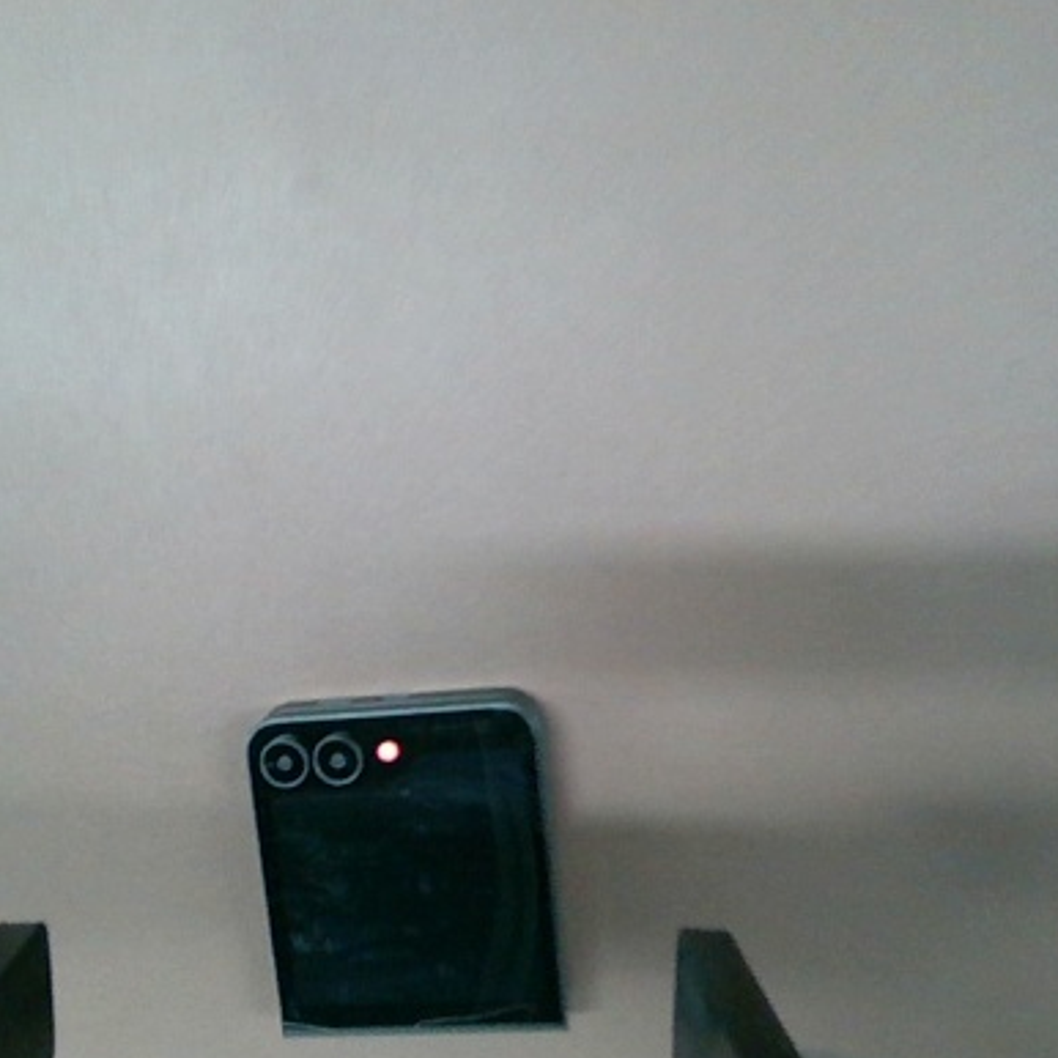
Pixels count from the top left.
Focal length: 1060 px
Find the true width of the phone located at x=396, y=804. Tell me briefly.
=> Approximately 69 mm.
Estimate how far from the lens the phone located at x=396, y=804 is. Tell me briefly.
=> The depth is 252 mm.
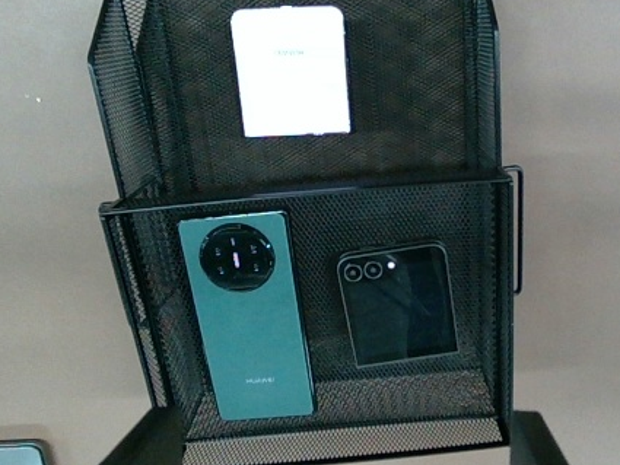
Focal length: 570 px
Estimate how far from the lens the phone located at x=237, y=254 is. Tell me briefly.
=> The depth is 373 mm.
